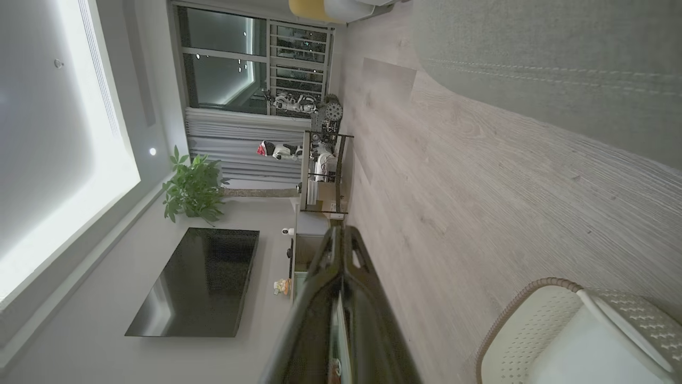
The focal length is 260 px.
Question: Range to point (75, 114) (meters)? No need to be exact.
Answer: 2.6 m.

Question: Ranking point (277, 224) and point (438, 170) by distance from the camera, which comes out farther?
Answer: Point (277, 224).

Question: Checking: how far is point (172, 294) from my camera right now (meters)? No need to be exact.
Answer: 2.0 m.

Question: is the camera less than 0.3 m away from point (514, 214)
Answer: No.

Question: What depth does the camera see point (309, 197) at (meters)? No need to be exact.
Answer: 2.6 m.

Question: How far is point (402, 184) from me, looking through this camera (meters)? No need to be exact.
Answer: 1.3 m.

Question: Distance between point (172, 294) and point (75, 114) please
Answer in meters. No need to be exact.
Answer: 2.2 m.

